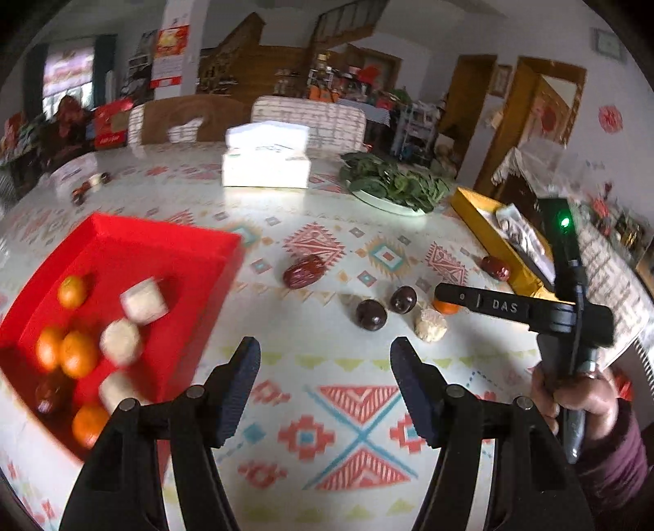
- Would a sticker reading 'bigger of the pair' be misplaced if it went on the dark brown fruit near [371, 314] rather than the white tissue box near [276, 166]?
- Yes
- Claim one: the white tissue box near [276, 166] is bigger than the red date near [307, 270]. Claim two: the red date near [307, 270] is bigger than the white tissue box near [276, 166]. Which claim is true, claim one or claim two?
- Claim one
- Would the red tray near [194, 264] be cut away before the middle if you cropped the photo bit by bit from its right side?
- No
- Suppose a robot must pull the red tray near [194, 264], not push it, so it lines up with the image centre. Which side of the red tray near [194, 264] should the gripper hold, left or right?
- Right
